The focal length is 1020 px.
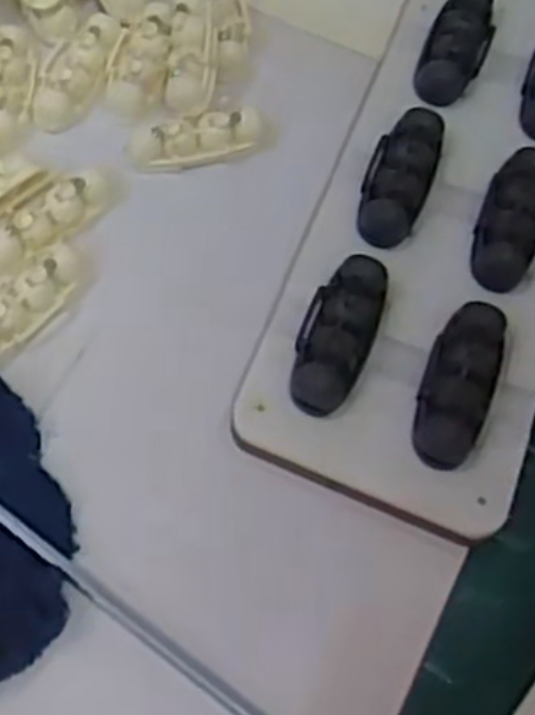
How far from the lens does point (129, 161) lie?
0.427 metres

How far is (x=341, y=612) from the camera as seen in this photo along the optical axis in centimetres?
37.2

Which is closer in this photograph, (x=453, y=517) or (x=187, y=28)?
(x=453, y=517)

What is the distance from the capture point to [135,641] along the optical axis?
358 mm

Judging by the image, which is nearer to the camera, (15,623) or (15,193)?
(15,623)

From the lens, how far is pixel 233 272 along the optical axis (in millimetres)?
426

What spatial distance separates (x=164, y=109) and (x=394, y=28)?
11.6cm

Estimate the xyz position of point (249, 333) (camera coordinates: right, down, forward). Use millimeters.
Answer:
(-7, -10, 412)

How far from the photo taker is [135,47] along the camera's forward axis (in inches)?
17.62

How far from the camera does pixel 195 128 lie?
16.89 inches

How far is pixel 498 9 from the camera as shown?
456mm

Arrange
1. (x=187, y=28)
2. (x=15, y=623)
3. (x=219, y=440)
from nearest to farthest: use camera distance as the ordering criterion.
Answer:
(x=15, y=623)
(x=219, y=440)
(x=187, y=28)

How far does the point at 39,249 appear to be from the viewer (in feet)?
1.332

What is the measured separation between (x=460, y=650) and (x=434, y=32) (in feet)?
0.812

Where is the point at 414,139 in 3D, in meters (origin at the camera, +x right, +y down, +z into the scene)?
(0.059, -0.088, 0.410)

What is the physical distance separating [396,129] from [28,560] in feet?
0.720

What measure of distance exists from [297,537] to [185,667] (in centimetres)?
5.9

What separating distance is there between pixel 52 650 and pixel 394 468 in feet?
0.434

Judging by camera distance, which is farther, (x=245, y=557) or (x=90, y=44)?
(x=90, y=44)

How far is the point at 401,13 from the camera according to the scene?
47.0 centimetres

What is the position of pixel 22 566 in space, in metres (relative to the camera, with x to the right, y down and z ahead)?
(-0.084, 0.071, 0.358)

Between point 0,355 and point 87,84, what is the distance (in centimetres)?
13.2

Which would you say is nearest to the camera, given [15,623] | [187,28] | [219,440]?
[15,623]
